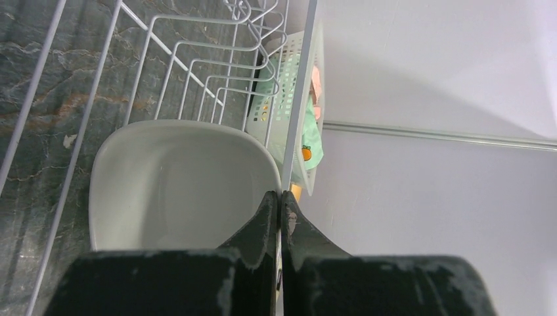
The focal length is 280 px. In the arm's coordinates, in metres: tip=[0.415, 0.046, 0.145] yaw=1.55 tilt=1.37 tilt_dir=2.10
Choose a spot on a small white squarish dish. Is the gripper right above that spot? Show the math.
Small white squarish dish: at (184, 174)
Going straight down, the gripper lands at: (144, 180)
Error right in the picture ≈ 0.010 m
Error up in the picture ≈ 0.002 m
Picture right, in the arm's axes = (cos(yaw), sin(yaw)) = (cos(1.55), sin(1.55)) = (0.021, 1.000)
Picture up, in the arm's axes = (-sin(yaw), cos(yaw)) = (-1.000, 0.021)
Move = error right × picture right + error up × picture up = 0.010 × (0.021, 1.000) + 0.002 × (-1.000, 0.021) = (-0.002, 0.010) m
Goal = tip + move = (0.415, 0.046) + (-0.002, 0.010) = (0.413, 0.056) m
Length of the move = √((-0.002)² + 0.010²) = 0.010 m
Lined up (within 0.02 m)? 0.010 < 0.02, so yes
